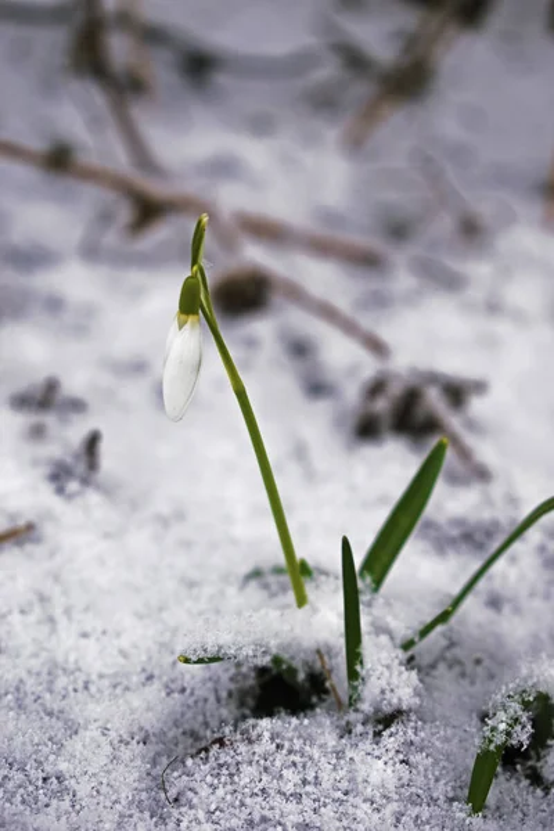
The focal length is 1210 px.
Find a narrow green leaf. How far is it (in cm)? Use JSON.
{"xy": [352, 623], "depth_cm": 21.2}
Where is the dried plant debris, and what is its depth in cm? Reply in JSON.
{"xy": [412, 402], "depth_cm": 31.1}
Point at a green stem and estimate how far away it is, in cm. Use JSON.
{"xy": [261, 459], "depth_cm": 21.4}
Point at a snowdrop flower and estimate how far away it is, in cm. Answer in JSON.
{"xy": [183, 352], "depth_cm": 20.3}
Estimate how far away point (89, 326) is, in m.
0.34
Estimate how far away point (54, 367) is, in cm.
31.7
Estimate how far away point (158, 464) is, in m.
0.29
